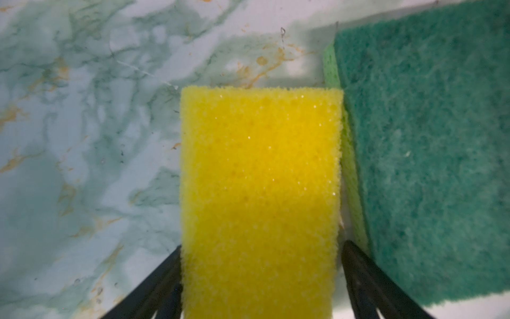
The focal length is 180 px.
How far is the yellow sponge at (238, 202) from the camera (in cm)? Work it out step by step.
True span ≈ 6.9 cm
Opposite edges: (180, 202), (340, 203)
Span in the image = sqrt((340 - 180)^2 + (203 - 202)^2) = 160 px
Depth = focal length * true span / span in the image = 180 * 6.9 / 160 = 7.8 cm
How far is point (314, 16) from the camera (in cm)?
9.1
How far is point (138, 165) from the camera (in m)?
0.10
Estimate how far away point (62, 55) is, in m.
0.10
